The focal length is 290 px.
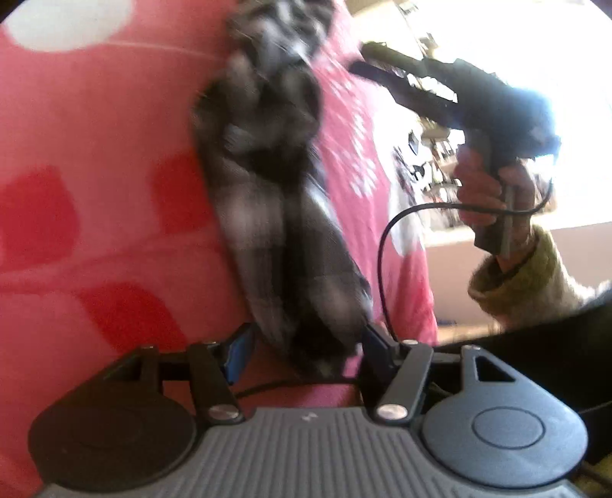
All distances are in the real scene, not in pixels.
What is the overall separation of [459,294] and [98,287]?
1.413 m

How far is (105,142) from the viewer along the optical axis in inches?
4.20

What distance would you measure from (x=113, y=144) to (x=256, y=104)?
0.303 ft

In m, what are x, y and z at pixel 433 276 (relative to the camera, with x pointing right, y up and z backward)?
(0.623, -0.070, -1.276)

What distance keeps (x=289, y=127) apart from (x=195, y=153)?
0.064 metres

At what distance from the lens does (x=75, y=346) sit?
0.298ft

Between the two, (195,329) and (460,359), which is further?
(195,329)

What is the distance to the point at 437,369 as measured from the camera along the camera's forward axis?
8.2cm

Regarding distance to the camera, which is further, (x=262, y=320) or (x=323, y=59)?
(x=323, y=59)

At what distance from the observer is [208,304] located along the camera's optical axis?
14.9 cm

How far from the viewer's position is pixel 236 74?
0.152 meters

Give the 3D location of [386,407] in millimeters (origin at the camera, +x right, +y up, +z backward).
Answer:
(20, -35, -61)

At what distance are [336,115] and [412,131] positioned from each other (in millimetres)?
1825

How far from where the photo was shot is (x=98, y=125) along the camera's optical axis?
10.2 centimetres

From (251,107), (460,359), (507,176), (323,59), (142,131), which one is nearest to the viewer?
(460,359)

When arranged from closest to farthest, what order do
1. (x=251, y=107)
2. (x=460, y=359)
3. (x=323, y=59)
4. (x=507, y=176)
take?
(x=460, y=359), (x=251, y=107), (x=507, y=176), (x=323, y=59)

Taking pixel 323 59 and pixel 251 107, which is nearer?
pixel 251 107

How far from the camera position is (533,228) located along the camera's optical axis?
24.7 centimetres

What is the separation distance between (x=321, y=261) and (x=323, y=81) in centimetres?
22.4

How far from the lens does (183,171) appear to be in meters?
0.143

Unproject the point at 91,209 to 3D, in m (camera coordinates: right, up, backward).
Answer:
(-0.098, 0.024, -0.102)

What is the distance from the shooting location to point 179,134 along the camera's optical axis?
0.461 ft

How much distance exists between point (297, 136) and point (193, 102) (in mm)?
72
